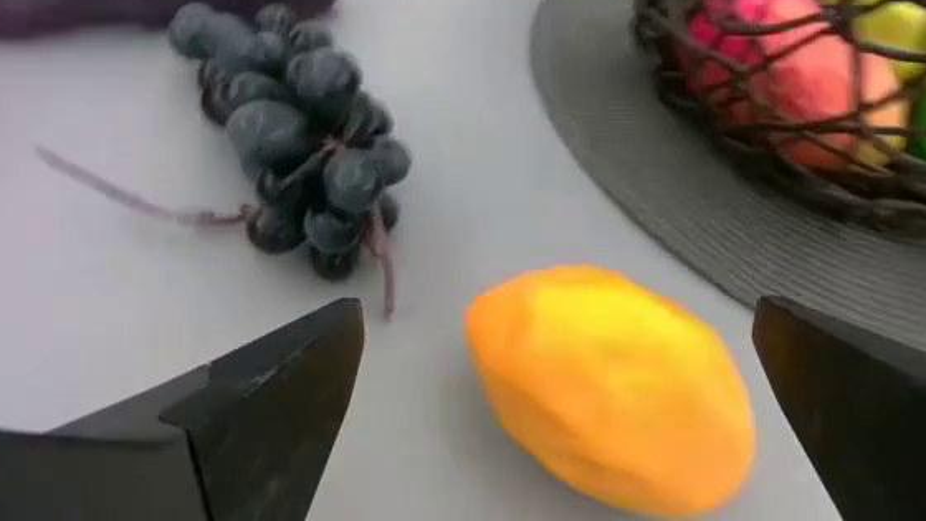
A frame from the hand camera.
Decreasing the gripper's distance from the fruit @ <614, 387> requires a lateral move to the right.
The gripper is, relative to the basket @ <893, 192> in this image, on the left.
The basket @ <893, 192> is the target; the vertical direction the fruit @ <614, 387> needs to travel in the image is up.
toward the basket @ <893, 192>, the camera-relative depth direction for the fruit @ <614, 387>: farther
